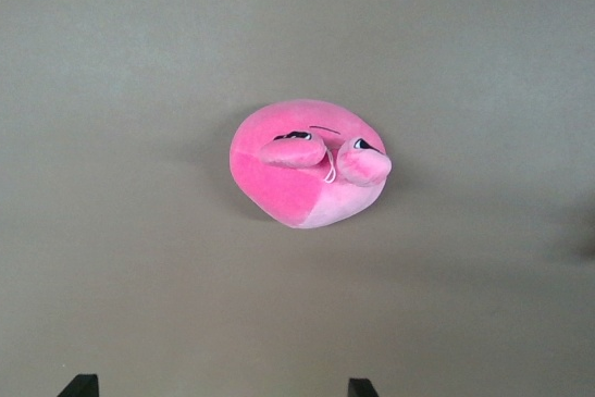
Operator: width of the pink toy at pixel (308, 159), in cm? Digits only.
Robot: 17.1
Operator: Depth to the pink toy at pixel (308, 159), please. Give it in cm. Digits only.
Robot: 38.8
